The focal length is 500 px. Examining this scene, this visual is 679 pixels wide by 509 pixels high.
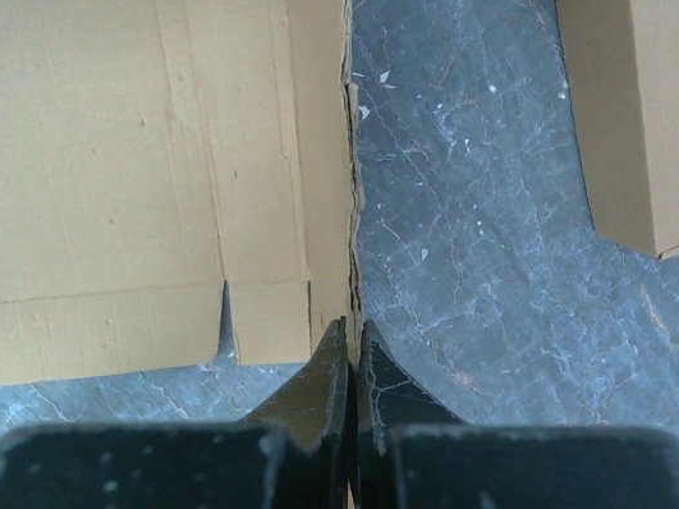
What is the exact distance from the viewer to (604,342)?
41.9 cm

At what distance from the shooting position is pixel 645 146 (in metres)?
0.297

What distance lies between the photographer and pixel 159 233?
1.097 ft

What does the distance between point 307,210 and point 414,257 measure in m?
0.088

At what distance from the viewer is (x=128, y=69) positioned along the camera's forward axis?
303 mm

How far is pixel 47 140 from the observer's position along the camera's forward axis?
31.0cm

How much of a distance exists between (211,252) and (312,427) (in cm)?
28.4

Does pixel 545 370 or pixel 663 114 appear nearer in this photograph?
pixel 663 114

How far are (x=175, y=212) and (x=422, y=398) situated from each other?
27.9 centimetres

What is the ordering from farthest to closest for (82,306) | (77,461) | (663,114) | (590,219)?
1. (590,219)
2. (82,306)
3. (663,114)
4. (77,461)

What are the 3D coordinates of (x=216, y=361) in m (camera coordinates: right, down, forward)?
(-0.091, 0.080, 0.373)

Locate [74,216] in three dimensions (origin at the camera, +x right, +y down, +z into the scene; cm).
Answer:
(-16.8, -2.4, 32.4)

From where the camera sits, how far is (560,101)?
346 millimetres

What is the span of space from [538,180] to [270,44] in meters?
0.209

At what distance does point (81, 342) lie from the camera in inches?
13.76

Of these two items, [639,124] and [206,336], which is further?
[206,336]

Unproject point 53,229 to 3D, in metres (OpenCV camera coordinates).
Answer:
(-0.182, -0.016, 0.324)

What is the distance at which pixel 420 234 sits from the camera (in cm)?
36.3

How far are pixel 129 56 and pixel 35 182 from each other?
9.7 cm

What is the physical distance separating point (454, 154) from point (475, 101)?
0.037m

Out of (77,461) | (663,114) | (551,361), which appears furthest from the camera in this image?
(551,361)

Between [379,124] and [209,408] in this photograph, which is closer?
[379,124]

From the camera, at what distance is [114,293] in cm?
34.2
